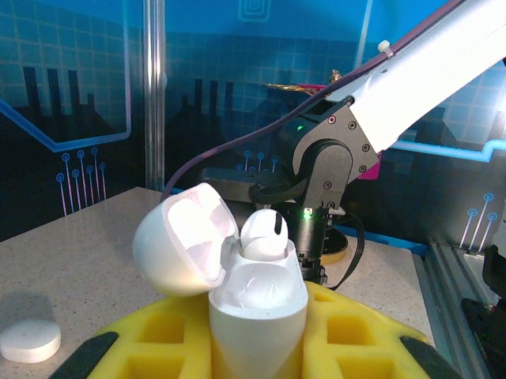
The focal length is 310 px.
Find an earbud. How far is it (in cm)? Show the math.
Pixel: (264, 233)
Opposite edges: (240, 235), (287, 235)
Size in the image = 287 - 240 = 47 px
Real size: about 1.2 cm
Distance from the camera = focal length * real size / size in the image = 310 * 1.2 / 47 = 7.9 cm
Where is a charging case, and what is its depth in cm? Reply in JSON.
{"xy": [186, 246], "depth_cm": 6.1}
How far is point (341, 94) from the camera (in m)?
0.263
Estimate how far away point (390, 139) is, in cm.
24.9
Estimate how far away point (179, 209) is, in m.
0.070
